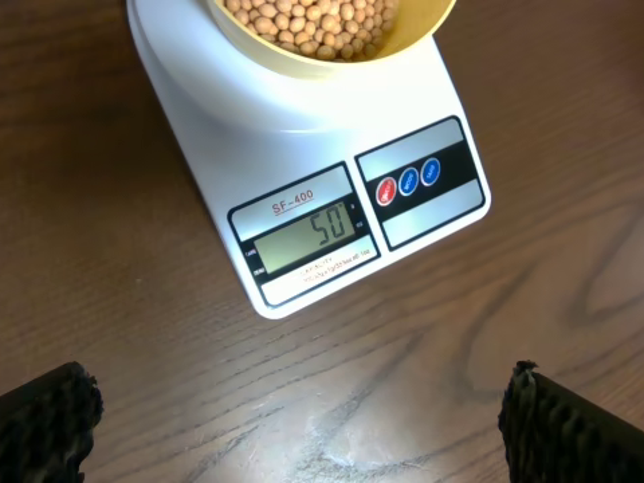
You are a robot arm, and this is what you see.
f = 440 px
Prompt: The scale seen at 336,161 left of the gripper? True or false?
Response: False

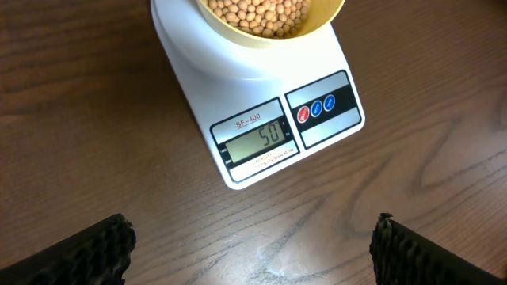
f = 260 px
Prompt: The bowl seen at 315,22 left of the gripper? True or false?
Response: False

